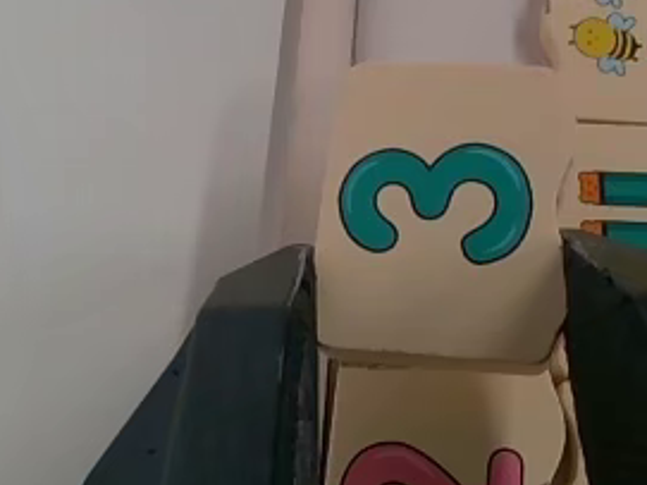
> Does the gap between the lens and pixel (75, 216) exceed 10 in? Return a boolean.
false
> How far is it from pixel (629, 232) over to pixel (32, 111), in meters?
0.091 m
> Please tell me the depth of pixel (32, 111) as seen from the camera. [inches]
I'd say 5.8 in.
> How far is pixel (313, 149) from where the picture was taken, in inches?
Roughly 5.3 in.
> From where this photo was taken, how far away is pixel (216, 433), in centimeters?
It's roughly 6.8 cm from the lens.
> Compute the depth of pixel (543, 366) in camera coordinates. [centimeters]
It's about 9.8 cm away.
